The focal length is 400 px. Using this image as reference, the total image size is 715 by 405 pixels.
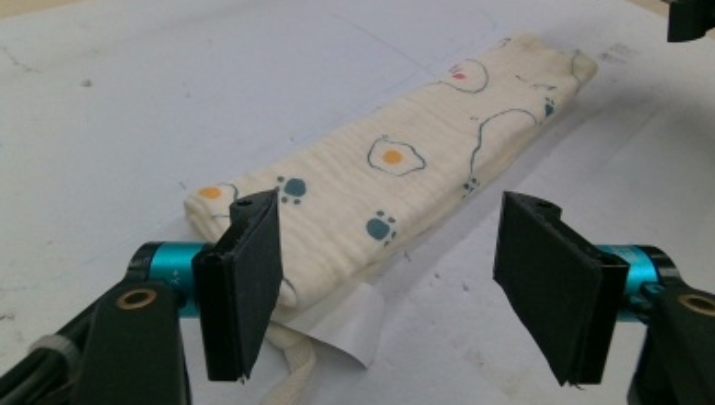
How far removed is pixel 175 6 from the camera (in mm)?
301

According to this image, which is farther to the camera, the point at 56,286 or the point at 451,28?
the point at 451,28

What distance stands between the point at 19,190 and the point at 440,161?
202mm

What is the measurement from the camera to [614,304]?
6.9 centimetres

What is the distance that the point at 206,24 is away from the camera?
292mm

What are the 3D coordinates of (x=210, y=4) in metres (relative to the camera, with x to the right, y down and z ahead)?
(-0.116, -0.156, 0.310)

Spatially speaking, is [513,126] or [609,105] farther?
[609,105]

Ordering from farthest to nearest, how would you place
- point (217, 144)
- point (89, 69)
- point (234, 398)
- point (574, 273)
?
point (89, 69), point (217, 144), point (234, 398), point (574, 273)

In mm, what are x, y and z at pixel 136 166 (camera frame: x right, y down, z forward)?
(-113, -18, 202)

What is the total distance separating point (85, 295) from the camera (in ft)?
0.518

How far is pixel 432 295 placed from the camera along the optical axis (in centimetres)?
18.4

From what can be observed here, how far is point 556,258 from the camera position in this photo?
8.0cm

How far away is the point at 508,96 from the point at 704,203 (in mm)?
142

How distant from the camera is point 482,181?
8.81 inches

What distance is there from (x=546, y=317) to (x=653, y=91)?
0.349m

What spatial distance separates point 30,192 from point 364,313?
165mm

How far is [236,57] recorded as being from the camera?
273mm

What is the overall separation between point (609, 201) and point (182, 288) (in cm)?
25.0

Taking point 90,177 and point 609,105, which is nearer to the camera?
point 90,177

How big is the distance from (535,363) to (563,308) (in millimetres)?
112

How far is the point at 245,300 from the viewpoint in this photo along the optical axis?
3.07 inches

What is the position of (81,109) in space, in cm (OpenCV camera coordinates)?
(-15.5, -5.2, 22.0)

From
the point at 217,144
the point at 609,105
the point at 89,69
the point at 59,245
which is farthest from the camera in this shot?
the point at 609,105
